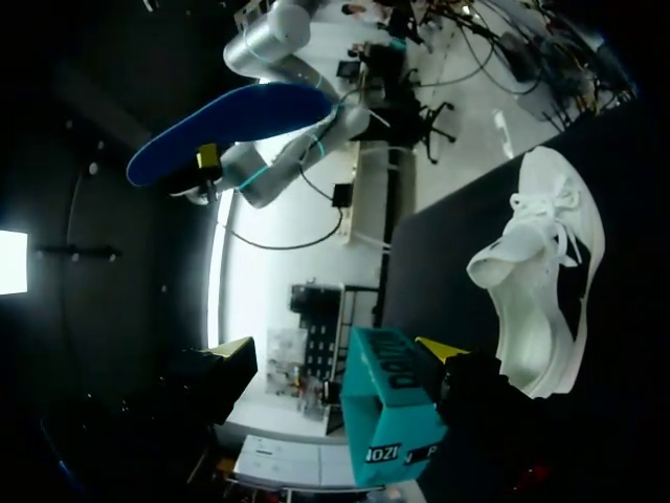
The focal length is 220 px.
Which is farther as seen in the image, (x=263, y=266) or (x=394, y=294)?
(x=263, y=266)

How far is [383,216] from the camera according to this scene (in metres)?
3.337

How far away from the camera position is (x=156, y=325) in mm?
2337

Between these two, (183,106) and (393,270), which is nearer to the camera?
(393,270)

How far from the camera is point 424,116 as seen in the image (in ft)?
6.184

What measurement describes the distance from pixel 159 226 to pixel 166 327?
1.544 meters

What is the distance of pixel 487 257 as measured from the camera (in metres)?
0.140

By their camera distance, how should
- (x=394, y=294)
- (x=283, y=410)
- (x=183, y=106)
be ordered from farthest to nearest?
(x=283, y=410) → (x=183, y=106) → (x=394, y=294)

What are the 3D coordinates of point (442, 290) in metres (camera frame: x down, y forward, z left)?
(0.077, 0.460, -0.244)

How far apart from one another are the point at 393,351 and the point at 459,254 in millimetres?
282

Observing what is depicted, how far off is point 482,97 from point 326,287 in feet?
8.679

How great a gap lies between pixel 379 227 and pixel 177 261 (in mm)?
3201

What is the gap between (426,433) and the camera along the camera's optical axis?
11.38 inches

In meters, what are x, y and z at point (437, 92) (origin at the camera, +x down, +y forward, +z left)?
(-1.846, 1.778, -1.140)

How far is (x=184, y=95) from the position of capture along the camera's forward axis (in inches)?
81.99

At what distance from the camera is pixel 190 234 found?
2827mm

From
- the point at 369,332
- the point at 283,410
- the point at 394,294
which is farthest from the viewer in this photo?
the point at 283,410

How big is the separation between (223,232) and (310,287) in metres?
1.446

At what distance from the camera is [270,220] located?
10.434 feet

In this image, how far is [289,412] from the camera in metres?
3.079

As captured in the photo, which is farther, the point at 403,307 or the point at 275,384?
the point at 275,384

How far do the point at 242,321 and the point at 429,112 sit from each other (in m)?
3.773

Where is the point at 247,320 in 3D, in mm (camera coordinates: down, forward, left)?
(973, 3143, 1361)
